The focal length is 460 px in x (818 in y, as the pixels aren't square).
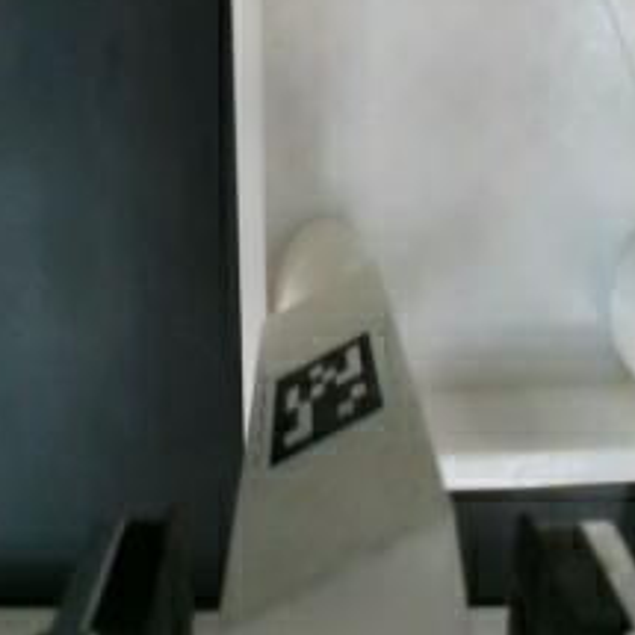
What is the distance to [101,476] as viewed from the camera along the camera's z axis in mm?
166

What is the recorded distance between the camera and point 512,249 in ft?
0.51

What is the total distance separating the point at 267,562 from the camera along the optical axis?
0.218ft

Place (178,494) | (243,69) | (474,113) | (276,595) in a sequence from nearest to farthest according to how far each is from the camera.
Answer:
(276,595) → (243,69) → (474,113) → (178,494)

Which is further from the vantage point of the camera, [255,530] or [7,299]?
[7,299]

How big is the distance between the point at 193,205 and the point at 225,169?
0.040 feet

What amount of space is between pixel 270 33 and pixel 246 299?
4.6 cm

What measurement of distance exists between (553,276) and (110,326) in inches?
5.83

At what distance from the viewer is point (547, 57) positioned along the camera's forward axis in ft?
0.47

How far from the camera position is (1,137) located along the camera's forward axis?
0.14 meters

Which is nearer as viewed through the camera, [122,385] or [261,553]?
[261,553]

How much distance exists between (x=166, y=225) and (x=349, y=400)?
86 mm

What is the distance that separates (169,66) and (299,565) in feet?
0.34

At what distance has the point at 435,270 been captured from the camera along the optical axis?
0.15 metres

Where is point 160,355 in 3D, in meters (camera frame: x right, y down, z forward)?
(-0.053, 0.007, 0.157)

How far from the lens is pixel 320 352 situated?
98 millimetres

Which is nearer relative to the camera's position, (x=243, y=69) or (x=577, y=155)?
(x=243, y=69)

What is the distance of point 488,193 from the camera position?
0.15m

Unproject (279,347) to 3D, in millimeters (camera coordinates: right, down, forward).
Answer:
(-9, 4, 104)

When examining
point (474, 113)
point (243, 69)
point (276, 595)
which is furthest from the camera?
point (474, 113)

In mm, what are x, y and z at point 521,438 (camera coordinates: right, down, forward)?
(65, 22, 149)

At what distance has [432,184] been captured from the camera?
0.15m

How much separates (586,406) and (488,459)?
5.0 centimetres
